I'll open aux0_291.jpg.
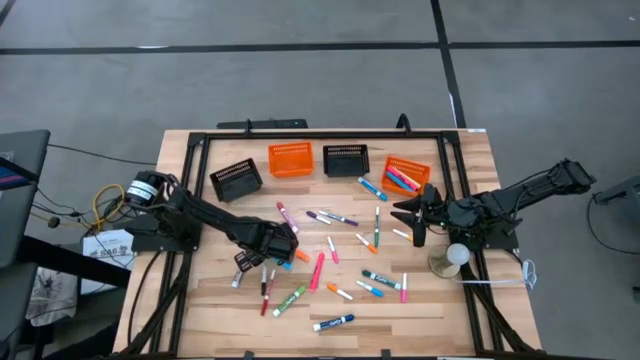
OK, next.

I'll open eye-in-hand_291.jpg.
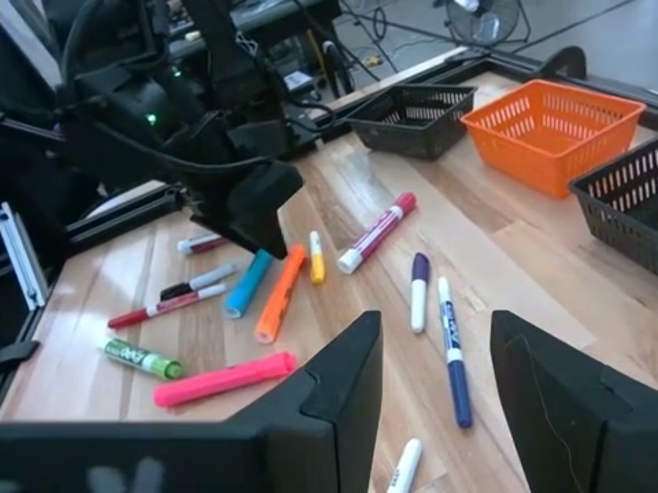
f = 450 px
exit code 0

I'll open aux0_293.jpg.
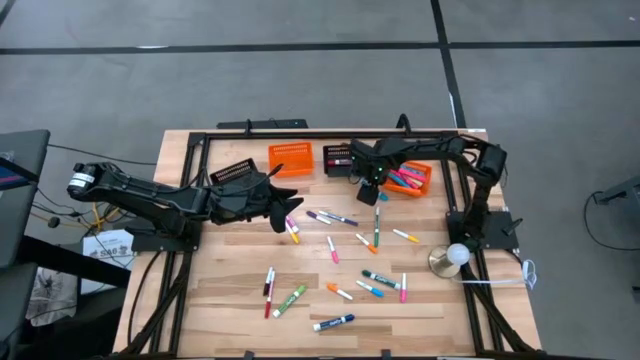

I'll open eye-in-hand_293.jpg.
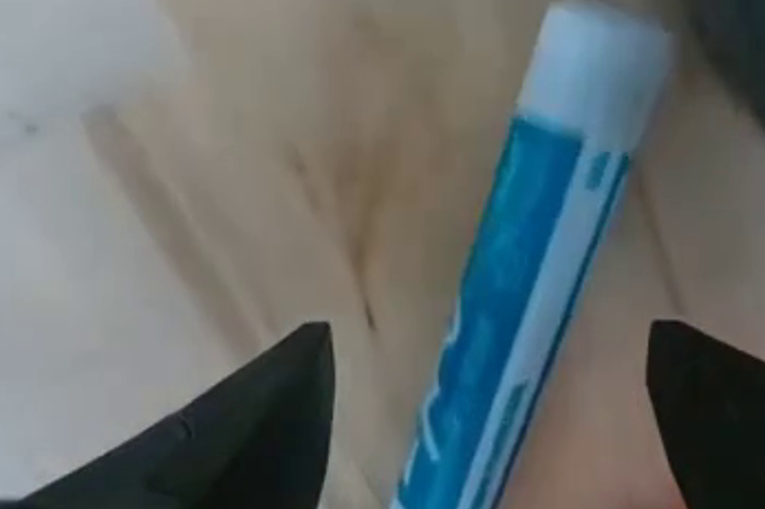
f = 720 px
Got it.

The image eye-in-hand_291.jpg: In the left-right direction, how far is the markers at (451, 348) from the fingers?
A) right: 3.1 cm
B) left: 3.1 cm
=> A
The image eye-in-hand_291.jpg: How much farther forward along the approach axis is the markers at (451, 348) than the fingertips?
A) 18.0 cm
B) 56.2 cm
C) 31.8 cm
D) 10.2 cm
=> A
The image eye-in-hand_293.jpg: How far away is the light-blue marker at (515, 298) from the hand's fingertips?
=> 1.0 cm
